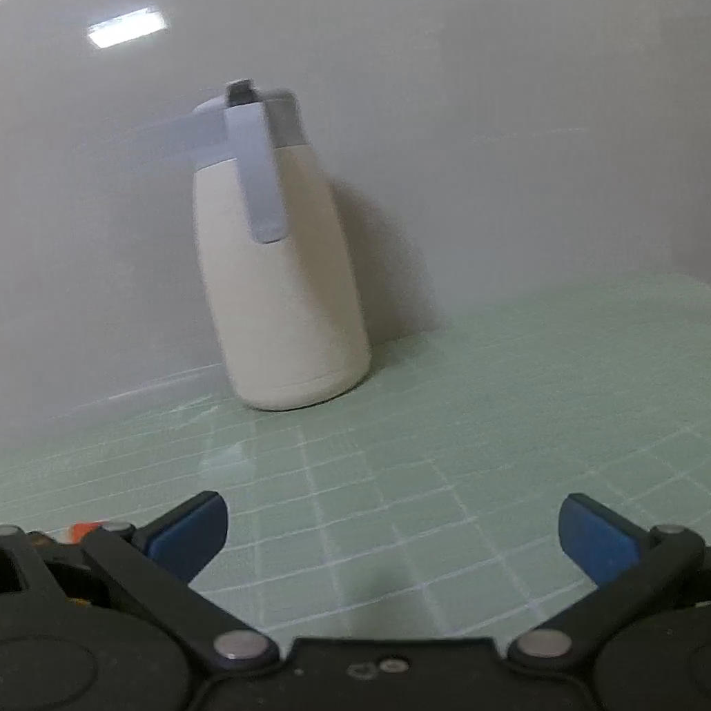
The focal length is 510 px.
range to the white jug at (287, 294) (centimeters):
38
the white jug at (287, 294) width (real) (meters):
0.12
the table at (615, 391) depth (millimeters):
342
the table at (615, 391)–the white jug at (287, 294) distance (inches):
10
